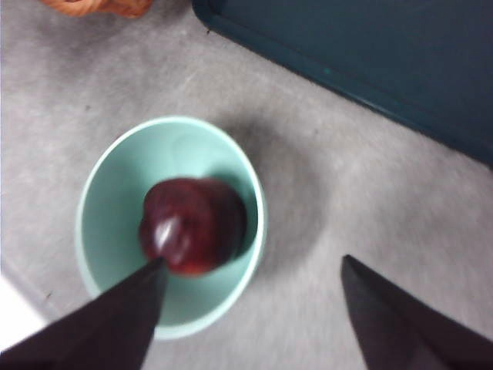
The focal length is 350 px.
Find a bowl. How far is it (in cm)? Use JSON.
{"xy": [116, 177], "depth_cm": 23.1}
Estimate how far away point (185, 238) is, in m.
0.190
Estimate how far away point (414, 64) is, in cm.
21.5
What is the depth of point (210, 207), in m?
0.200
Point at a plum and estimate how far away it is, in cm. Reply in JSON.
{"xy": [193, 225], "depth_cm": 19.2}
